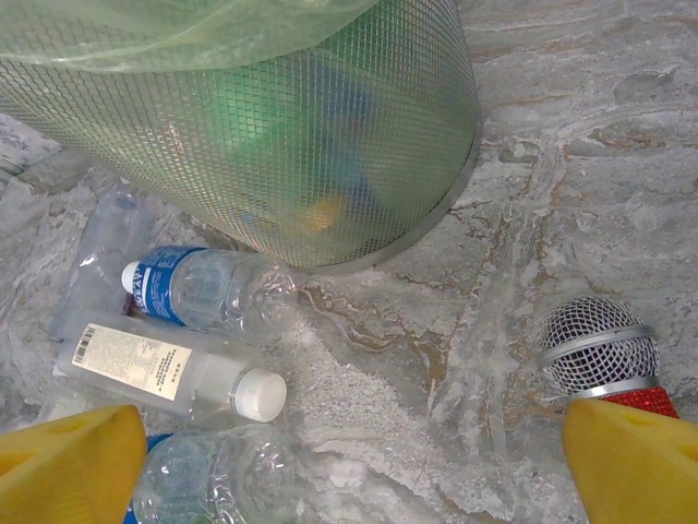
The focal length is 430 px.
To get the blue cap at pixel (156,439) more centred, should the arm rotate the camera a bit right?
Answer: no
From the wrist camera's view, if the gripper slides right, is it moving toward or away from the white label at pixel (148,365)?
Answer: away from
